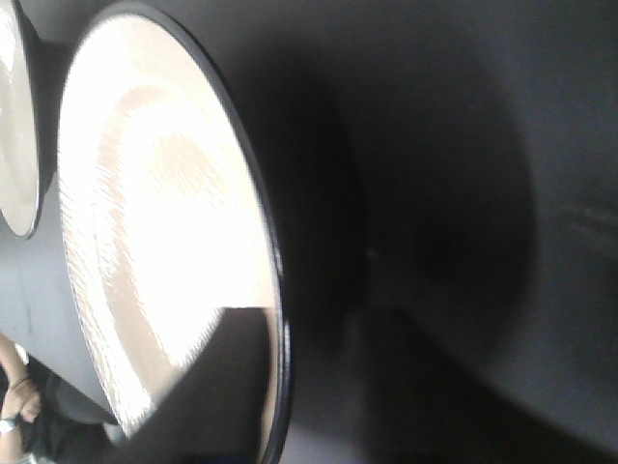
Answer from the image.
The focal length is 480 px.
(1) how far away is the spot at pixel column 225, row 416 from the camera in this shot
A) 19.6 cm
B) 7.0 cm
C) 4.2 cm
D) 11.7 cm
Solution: B
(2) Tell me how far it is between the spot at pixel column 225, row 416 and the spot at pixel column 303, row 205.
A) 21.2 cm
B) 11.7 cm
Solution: B
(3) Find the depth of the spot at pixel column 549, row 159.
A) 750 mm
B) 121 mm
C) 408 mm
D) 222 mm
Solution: B
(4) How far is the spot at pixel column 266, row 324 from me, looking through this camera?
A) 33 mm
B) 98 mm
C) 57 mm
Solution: B
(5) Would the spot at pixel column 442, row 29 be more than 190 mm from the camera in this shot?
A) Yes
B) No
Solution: B
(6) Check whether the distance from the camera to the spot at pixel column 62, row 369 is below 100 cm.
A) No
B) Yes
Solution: B
